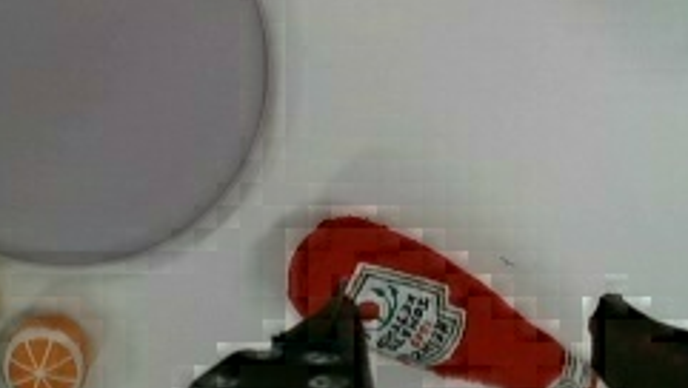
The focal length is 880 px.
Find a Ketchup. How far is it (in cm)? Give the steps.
Location: (435, 318)
Edges: (422, 366), (469, 271)
Size in the image = sqrt((469 - 422)**2 + (366 - 271)**2) = 106 px
Real size ~ 6.1 cm
Distance = focal length * real size / size in the image = 880 * 6.1 / 106 = 50.6 cm
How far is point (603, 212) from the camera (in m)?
0.529
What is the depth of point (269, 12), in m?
0.524
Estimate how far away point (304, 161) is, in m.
0.530
